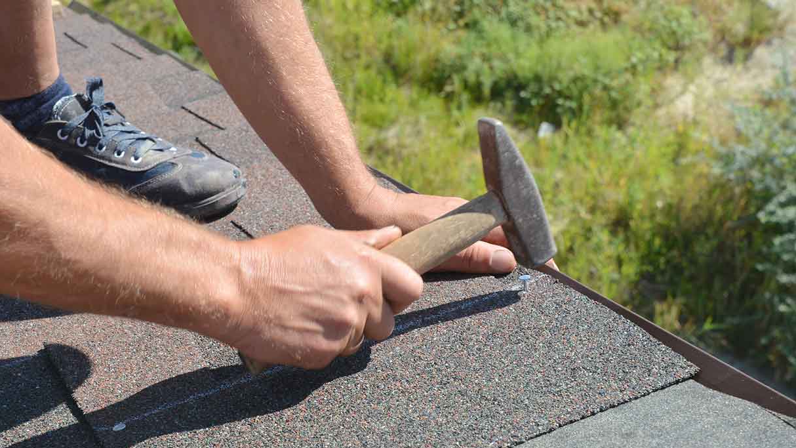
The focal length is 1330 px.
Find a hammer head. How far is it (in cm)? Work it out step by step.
Position in the image: (515, 196)
Opposite edges: (485, 117), (540, 265)
Size in pixels = sqrt((540 - 485)^2 + (265 - 117)^2) = 158 px
Real size: about 12.3 cm
Depth = focal length * real size / size in pixels = 1330 * 12.3 / 158 = 103.5 cm
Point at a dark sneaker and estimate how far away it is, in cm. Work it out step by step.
Position in the image: (138, 157)
Opposite edges: (49, 118), (236, 203)
Size in pixels = sqrt((236 - 49)^2 + (203 - 118)^2) = 205 px
Real size: about 18.7 cm
Depth = focal length * real size / size in pixels = 1330 * 18.7 / 205 = 121.3 cm
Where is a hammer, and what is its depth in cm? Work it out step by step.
Position in the image: (479, 214)
Opposite edges: (252, 374), (532, 179)
Size in pixels = sqrt((532 - 252)^2 + (374 - 179)^2) = 341 px
Real size: about 26.5 cm
Depth = focal length * real size / size in pixels = 1330 * 26.5 / 341 = 103.4 cm
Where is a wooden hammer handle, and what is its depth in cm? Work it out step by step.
Position in the image: (435, 241)
Opposite edges: (244, 365), (499, 202)
Size in pixels = sqrt((499 - 244)^2 + (365 - 202)^2) = 303 px
Real size: about 23.4 cm
Depth = focal length * real size / size in pixels = 1330 * 23.4 / 303 = 102.7 cm
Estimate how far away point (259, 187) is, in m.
1.283
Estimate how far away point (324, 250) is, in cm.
95.0
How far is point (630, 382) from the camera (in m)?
0.971
